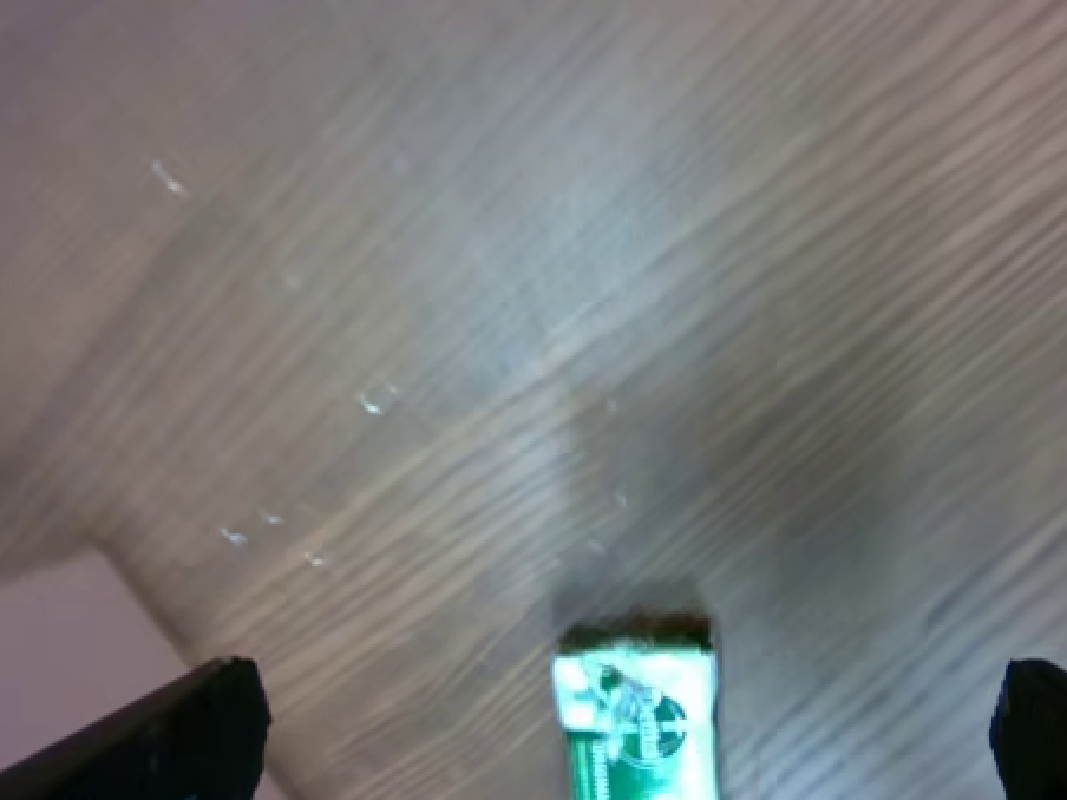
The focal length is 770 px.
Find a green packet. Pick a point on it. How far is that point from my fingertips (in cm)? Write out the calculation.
Where the fingertips would meet: at (617, 703), depth ≈ 9.5 cm
Green packet: at (633, 669), depth ≈ 26.2 cm
Ahead = object depth - fingertip depth = 26.2 - 9.5 = 16.7 cm
Right of the fingertips ≈ 0.5 cm
Down from the fingertips ≈ 5.0 cm
Total distance = √(ahead² + right² + down²) = √(16.7² + 0.5² + 5.0²) = 17.4 cm
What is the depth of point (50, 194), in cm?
28.7
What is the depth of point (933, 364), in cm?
27.0
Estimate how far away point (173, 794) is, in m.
0.079
